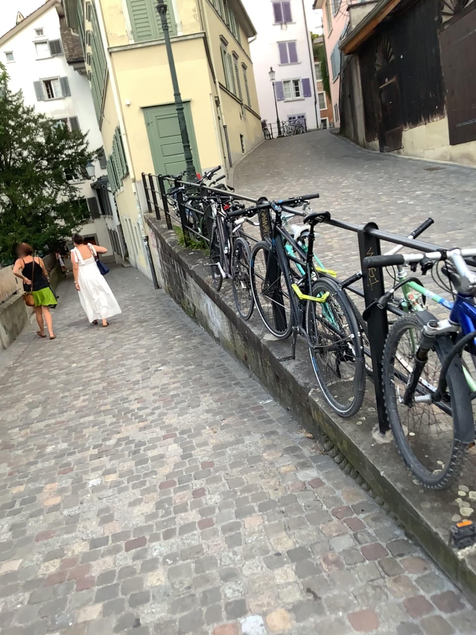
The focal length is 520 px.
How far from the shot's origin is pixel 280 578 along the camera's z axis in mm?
2062

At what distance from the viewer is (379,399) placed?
2.36 meters

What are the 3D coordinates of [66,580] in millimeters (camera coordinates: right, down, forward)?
(-756, 1164, 2307)

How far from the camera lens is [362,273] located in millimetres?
2328

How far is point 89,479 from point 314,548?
1635mm

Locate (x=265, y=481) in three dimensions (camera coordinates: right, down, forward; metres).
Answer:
(0.14, 0.88, 2.80)

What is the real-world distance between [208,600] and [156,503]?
0.85m

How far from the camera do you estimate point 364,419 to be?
2.50m

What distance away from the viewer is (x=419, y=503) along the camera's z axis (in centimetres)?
204

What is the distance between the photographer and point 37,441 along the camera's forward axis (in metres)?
4.06

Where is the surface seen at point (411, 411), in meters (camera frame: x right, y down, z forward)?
(0.76, 0.42, 2.31)

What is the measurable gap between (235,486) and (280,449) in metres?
0.44

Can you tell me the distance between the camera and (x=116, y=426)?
4.07m

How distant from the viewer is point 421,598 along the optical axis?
1.84 metres

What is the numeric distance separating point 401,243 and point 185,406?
9.20 ft

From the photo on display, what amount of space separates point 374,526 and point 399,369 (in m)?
0.68

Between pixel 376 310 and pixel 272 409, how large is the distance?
168 centimetres

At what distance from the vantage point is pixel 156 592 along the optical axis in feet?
6.93

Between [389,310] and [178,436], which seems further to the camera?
[178,436]
